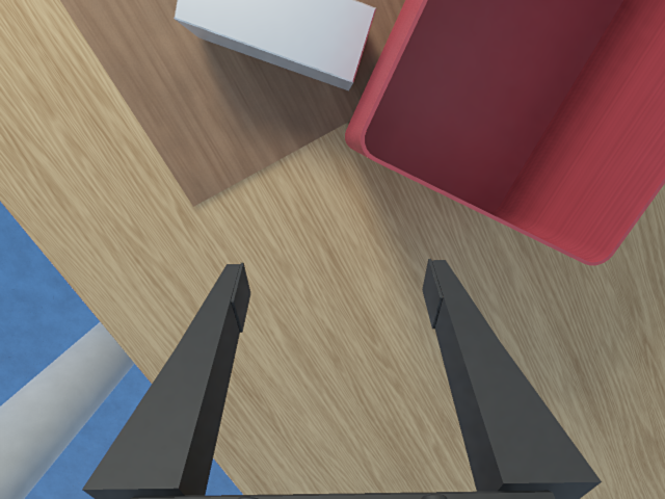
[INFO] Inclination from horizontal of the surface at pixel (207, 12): 0 deg
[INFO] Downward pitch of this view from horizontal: 73 deg
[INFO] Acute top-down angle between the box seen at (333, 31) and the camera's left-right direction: 18 deg
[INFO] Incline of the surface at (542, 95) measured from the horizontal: 0 deg
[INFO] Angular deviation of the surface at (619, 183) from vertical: 0 deg
